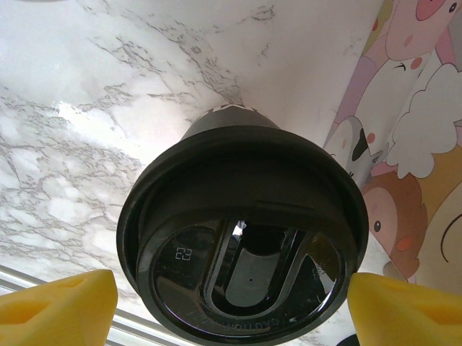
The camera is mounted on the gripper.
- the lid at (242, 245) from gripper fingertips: 0.020 m.
